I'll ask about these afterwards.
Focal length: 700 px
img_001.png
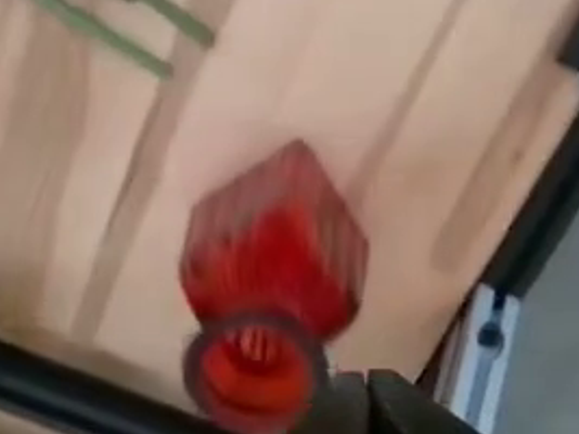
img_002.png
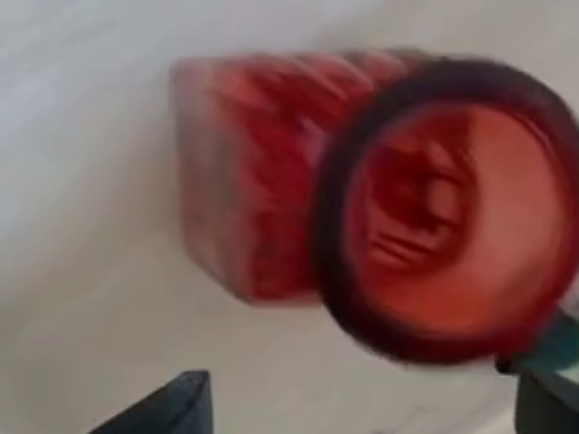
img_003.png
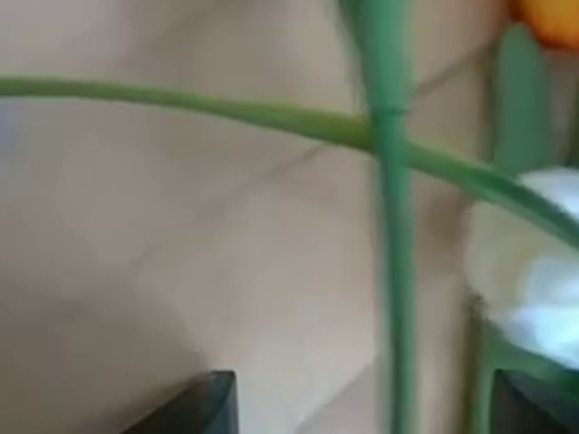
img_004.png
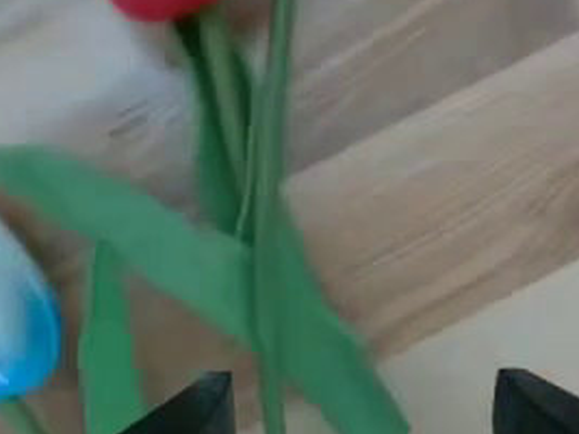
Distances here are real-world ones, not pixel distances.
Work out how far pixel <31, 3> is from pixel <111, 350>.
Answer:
7.1 cm
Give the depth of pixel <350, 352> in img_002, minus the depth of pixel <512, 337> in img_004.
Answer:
4.9 cm
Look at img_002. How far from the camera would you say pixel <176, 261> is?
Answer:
18.1 cm
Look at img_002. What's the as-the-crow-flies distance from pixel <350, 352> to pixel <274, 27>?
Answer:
9.1 cm
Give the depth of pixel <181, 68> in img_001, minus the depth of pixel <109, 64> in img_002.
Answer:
9.1 cm
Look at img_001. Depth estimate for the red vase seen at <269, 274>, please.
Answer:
19.9 cm
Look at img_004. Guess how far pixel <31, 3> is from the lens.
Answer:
14.4 cm
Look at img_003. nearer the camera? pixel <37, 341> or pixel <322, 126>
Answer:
pixel <37, 341>
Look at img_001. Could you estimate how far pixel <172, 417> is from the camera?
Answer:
30.4 cm
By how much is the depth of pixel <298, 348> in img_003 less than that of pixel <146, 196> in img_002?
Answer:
5.6 cm
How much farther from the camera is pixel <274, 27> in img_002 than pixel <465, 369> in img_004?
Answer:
2.9 cm
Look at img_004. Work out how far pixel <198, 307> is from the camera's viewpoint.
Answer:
14.2 cm
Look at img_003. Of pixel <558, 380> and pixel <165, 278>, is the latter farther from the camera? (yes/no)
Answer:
no
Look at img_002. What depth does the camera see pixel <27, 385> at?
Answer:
17.8 cm
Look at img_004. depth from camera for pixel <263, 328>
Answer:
14.2 cm
